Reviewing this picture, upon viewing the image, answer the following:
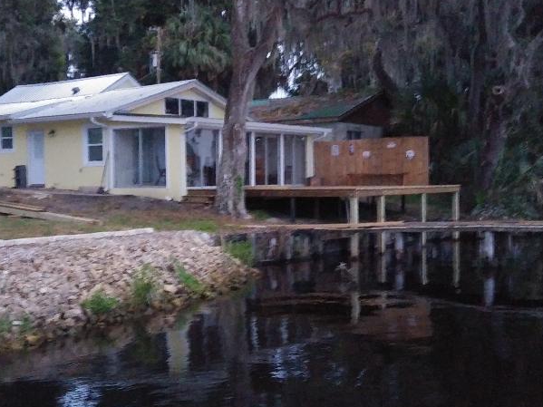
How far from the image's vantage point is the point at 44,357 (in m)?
11.3

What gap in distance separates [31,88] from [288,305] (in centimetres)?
1805

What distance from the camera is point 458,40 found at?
85.0 ft

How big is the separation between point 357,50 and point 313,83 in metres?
13.2

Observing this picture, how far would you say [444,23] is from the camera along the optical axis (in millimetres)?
25298

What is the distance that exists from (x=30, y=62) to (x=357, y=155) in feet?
52.1

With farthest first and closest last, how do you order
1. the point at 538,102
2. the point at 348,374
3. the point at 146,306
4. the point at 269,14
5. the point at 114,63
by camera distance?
the point at 114,63, the point at 538,102, the point at 269,14, the point at 146,306, the point at 348,374

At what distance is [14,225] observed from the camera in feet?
54.3

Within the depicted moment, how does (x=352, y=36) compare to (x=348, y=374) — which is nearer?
(x=348, y=374)

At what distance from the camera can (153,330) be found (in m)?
13.2

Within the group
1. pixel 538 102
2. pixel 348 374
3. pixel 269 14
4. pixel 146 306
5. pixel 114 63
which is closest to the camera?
pixel 348 374

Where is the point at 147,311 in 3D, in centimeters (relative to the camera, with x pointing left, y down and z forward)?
(218, 189, 1445)

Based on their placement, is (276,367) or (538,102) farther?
(538,102)

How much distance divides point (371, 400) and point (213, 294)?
7.27m

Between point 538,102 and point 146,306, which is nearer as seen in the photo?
point 146,306

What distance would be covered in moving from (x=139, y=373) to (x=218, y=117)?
56.1 ft

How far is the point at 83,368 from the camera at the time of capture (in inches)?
420

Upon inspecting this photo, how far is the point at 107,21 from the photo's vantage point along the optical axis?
34.3 meters

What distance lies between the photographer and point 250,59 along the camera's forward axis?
21124mm

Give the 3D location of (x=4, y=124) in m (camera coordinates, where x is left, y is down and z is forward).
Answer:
(8.24, -2.44, 25.28)

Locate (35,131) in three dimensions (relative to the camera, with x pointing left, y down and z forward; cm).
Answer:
(705, -215, 2452)

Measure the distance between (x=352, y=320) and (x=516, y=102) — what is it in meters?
13.6

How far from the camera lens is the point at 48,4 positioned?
29366 millimetres
